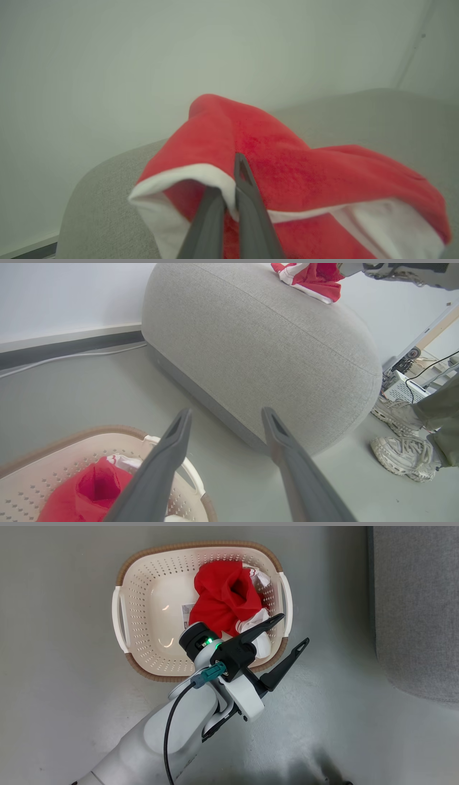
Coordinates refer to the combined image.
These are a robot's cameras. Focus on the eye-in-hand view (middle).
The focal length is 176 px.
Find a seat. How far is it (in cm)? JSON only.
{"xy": [258, 353], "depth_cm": 31.5}
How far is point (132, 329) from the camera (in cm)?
60.4
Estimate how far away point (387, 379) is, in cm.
126.5
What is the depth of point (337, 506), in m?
0.052
